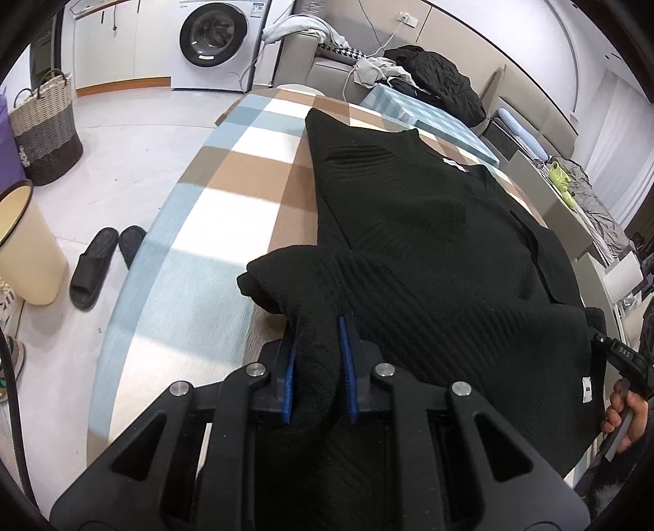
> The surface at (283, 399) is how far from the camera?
The depth is 6.7 cm.
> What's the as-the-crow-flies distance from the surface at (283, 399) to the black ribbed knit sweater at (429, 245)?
Estimated: 17.5 cm.
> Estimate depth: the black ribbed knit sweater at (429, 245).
19.7 cm from the camera.
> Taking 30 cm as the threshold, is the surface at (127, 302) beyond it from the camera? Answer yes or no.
no
